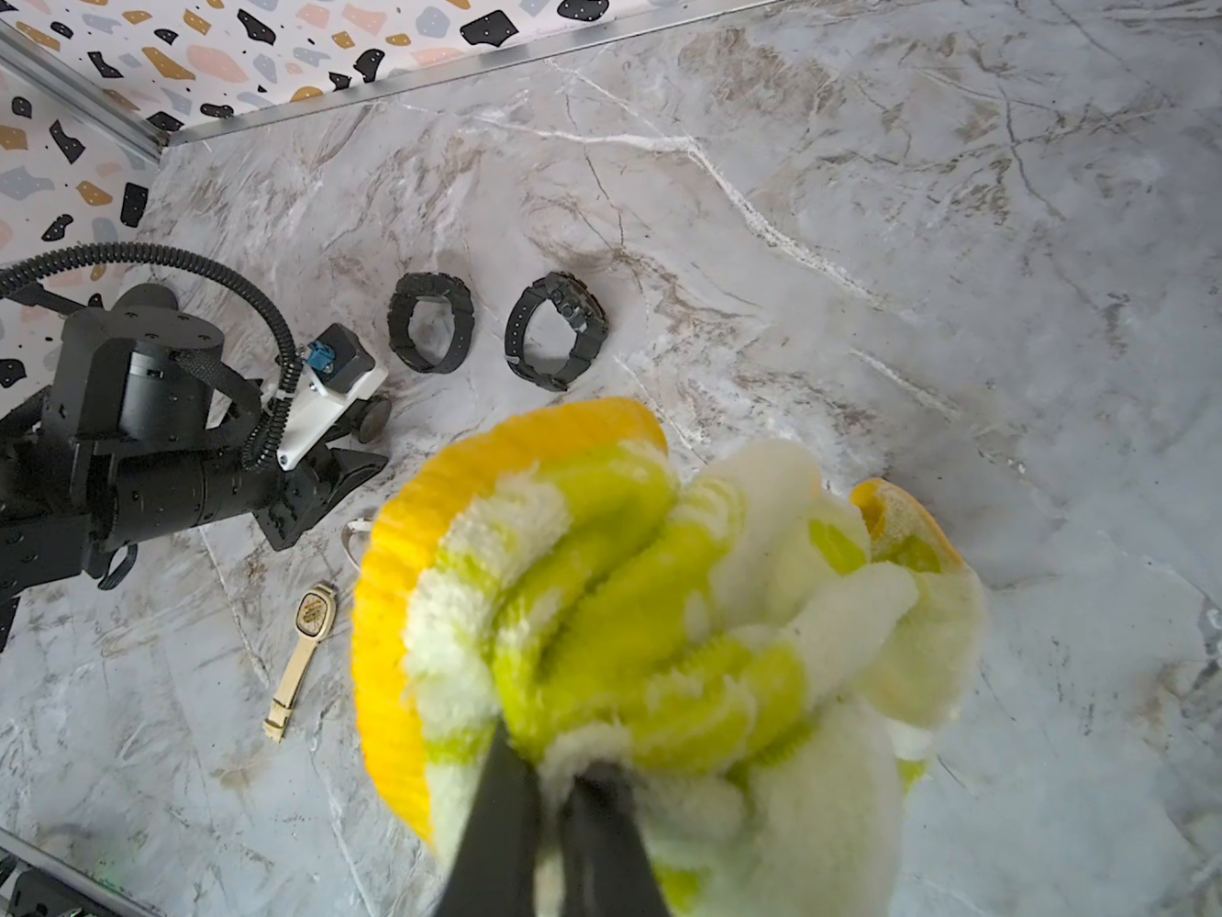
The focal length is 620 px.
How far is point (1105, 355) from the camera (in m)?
0.34
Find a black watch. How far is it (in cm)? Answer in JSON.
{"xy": [566, 294], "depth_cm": 43.9}
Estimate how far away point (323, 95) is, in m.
0.71
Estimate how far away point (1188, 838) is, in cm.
27.6
